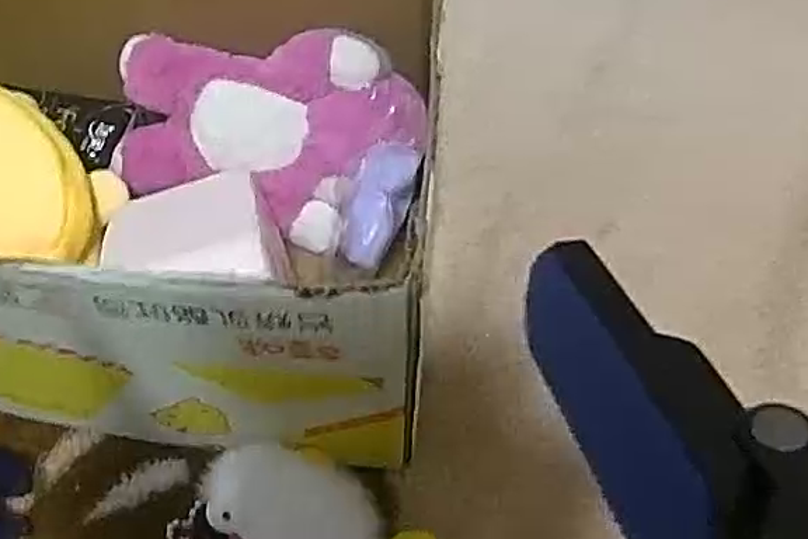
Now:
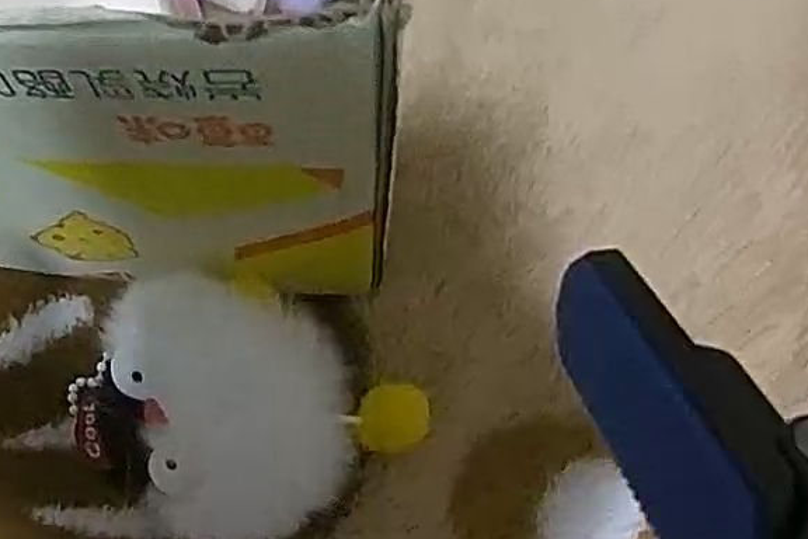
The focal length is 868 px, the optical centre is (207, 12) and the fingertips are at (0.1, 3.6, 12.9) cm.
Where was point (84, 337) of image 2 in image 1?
[181, 491]
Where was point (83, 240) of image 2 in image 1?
[191, 418]
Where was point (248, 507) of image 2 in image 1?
out of view
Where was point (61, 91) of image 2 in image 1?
[201, 321]
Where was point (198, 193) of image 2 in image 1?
[282, 389]
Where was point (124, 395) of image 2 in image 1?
[213, 529]
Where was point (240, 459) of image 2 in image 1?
out of view
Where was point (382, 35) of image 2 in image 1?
[411, 299]
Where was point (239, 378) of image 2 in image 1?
[303, 519]
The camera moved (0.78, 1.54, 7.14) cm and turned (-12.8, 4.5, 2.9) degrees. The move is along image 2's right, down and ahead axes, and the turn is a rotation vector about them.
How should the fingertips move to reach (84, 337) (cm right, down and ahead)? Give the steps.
Same point in image 1: (181, 491)
Lens distortion: too large to triangulate
Depth by eye ≈ 20.7 cm
Right of the camera ≈ -3.1 cm
Down from the camera ≈ 8.2 cm
Offset = (right, down, depth) − fingertips = (-3.1, 8.2, 20.7) − (0.1, 3.6, 12.9) = (-3.2, 4.6, 7.8) cm
Would the fingertips close on that exact spot? no
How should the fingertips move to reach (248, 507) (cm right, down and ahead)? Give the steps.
Same point in image 1: out of view, so can't triangulate
Depth by eye ≈ 15.5 cm
Right of the camera ≈ 0.8 cm
Down from the camera ≈ 10.0 cm
Offset = (right, down, depth) − fingertips = (0.8, 10.0, 15.5) − (0.1, 3.6, 12.9) = (0.7, 6.4, 2.6) cm
Would the fingertips close on that exact spot? no
